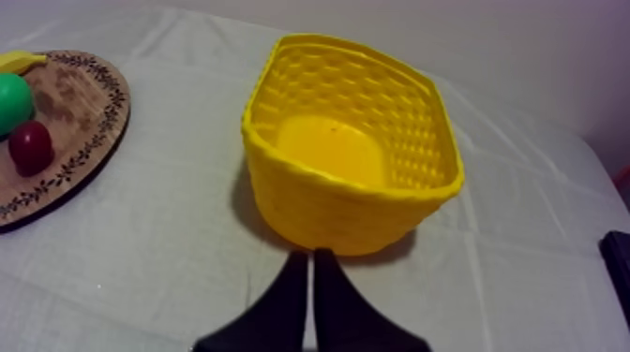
> Is the spot at (352, 273) in excess of 15 cm from the lens? Write 1 for yes and 0 for no.
1
> Is the spot at (193, 59) in excess of 100 cm from the lens? Write 1 for yes and 0 for no.
0
> Is the spot at (67, 107) in excess of 20 cm from the lens? Write 1 for yes and 0 for no.
1
> Is the spot at (510, 21) in excess of 100 cm from the lens? Write 1 for yes and 0 for no.
0
